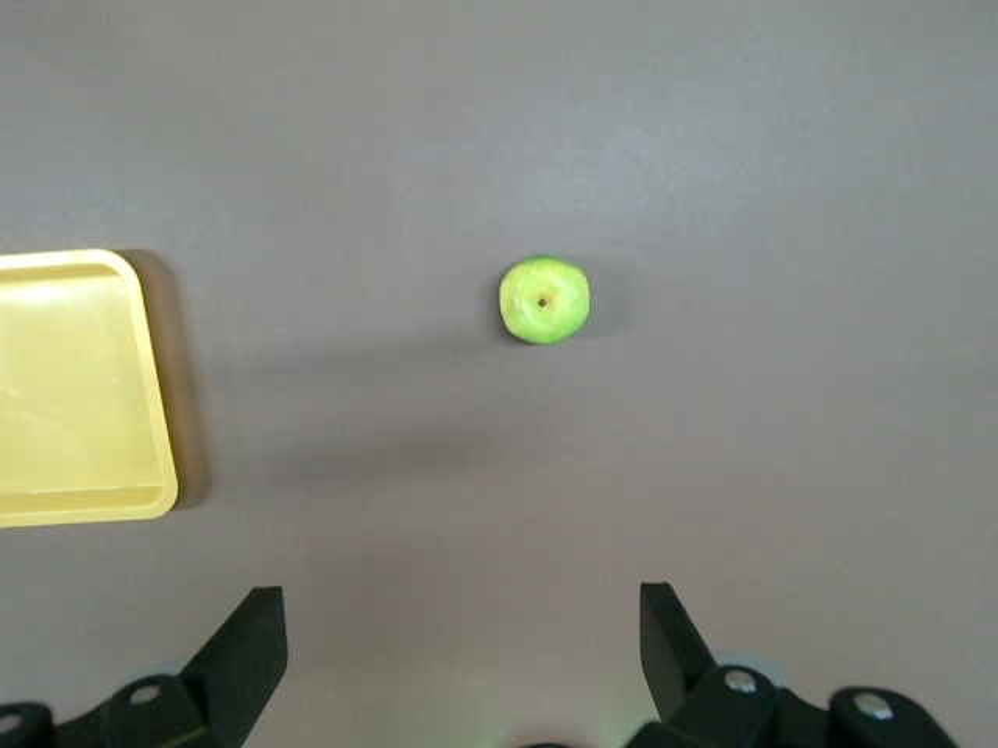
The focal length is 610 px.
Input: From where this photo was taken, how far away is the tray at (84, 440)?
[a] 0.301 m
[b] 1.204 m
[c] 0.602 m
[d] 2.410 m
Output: [c]
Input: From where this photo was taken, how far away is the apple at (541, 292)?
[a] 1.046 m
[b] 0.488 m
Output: [b]
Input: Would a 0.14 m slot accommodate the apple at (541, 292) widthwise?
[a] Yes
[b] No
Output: [a]
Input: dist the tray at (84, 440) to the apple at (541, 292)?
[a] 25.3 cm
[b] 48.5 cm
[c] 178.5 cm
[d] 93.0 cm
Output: [b]
